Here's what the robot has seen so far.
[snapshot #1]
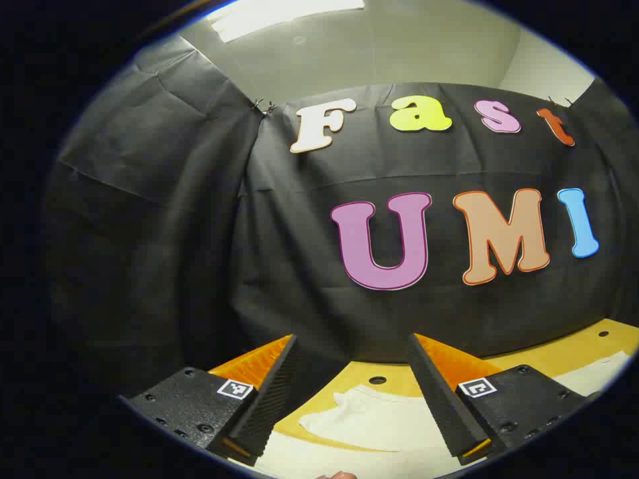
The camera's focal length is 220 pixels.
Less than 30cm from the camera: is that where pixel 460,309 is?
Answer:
No
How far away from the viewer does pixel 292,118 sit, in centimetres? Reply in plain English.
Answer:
Close to 77.9cm.
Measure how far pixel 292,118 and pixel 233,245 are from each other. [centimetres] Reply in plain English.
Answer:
I'd say 64.1cm.
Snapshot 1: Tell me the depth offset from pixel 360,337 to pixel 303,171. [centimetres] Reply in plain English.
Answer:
Approximately 10.8cm.
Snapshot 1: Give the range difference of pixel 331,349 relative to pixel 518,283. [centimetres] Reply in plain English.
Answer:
25.4cm farther.
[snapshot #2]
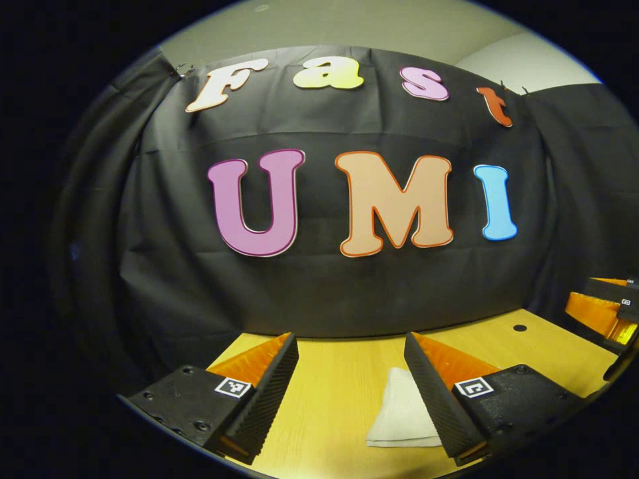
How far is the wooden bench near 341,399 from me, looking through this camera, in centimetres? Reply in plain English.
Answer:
About 31.5cm from the camera.
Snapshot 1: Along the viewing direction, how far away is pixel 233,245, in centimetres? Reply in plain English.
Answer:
Depth: 75.8cm.
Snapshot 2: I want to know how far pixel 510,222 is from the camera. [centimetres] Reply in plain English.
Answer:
It's 46.5cm away.
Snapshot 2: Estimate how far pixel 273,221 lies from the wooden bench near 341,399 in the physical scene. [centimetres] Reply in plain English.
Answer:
My estimate is 49.4cm.
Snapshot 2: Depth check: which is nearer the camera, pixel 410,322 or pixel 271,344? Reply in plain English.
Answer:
Pixel 271,344 is the nearer one.
